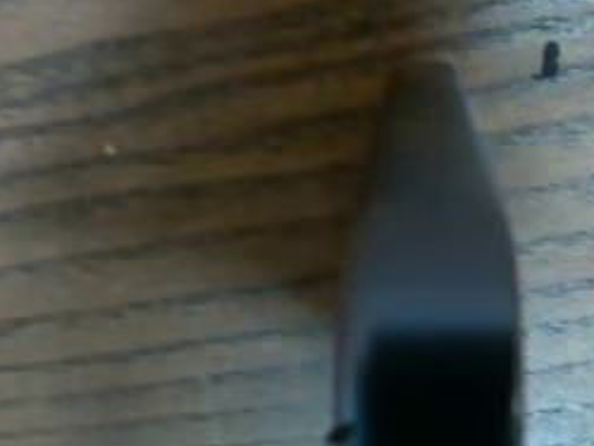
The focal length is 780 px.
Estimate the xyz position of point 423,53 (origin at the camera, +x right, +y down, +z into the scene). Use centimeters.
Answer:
(1.6, -2.2, 10.0)

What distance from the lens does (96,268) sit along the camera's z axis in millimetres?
115

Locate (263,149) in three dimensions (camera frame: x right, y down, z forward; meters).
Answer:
(-0.004, -0.010, 0.106)

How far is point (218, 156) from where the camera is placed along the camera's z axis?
0.352ft

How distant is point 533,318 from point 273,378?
0.129ft

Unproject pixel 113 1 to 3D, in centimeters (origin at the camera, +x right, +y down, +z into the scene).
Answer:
(-2.2, -2.7, 10.3)

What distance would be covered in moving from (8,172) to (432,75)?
58mm

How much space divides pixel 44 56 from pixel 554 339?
0.258 ft

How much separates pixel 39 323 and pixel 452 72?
6.9 centimetres

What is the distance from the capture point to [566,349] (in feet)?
0.356

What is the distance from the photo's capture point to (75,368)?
120mm

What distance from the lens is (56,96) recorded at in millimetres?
108

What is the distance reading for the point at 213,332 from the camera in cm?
11.5

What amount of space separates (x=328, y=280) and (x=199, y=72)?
32 mm

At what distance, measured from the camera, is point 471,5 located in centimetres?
9.7

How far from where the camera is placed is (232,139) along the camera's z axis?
0.349 ft

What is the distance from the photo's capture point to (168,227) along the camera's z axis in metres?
0.111

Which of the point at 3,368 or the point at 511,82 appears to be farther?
the point at 3,368
